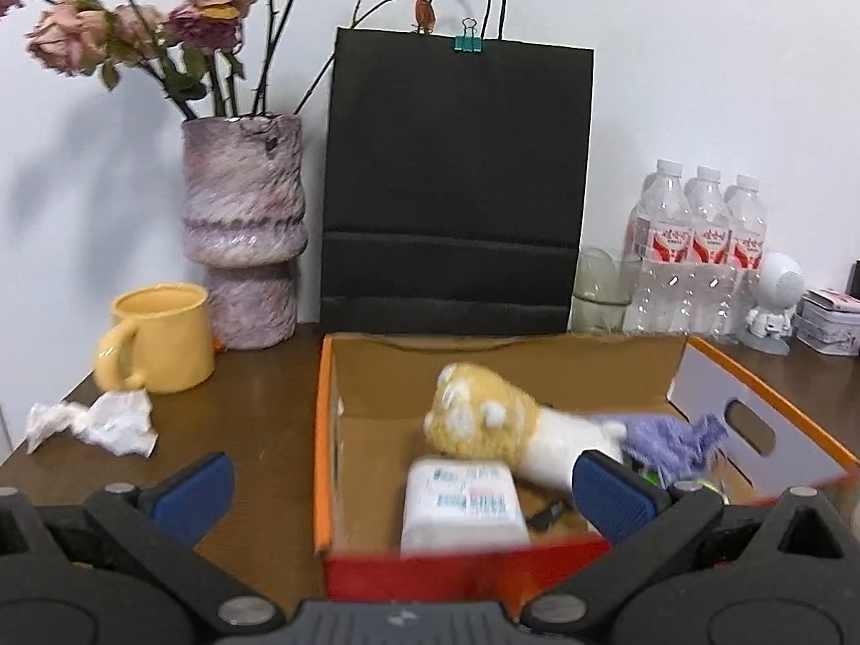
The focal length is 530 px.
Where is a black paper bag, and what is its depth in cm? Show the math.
Pixel: (456, 160)
Opposite edges: (325, 178), (584, 198)
Span in the image = sqrt((584 - 325)^2 + (198 - 178)^2) = 260 px
Actual span: about 24.9 cm
Distance from the camera = focal length * actual span / span in the image = 530 * 24.9 / 260 = 50.8 cm
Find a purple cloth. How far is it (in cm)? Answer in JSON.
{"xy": [674, 446], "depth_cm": 31.2}
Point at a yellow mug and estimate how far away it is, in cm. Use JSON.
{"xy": [159, 343], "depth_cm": 42.9}
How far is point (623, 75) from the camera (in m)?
0.551
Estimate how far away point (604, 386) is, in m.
0.446
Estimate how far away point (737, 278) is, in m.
0.588
